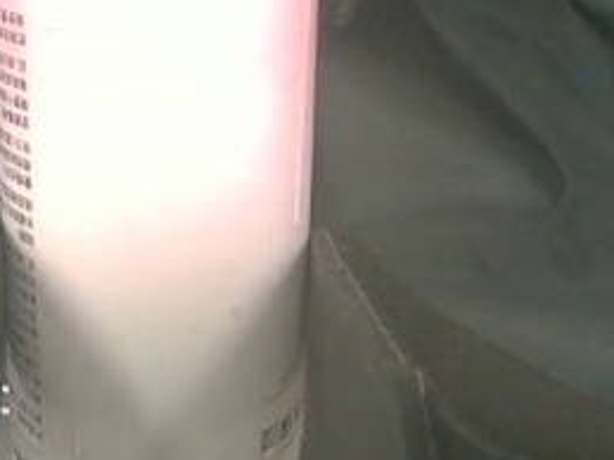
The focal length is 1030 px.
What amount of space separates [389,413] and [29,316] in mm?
45

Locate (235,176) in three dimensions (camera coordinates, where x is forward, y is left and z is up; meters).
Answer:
(0.125, 0.009, 0.007)

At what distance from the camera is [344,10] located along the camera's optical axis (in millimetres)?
144

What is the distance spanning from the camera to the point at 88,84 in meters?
0.116

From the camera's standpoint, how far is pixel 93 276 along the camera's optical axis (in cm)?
12.5

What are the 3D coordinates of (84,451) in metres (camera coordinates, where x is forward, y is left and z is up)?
(0.137, 0.030, -0.029)

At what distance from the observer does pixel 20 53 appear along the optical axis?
0.389 feet

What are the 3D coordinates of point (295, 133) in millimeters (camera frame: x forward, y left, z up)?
(131, 2, 12)

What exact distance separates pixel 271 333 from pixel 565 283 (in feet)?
0.741

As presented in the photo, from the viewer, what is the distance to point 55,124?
0.392 feet

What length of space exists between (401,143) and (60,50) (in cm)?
24.3

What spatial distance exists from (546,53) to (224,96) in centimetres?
27.0

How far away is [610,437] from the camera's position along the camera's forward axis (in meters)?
0.078

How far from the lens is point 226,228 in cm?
12.6

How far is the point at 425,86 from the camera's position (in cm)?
36.1

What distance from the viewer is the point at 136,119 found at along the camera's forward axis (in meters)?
0.117
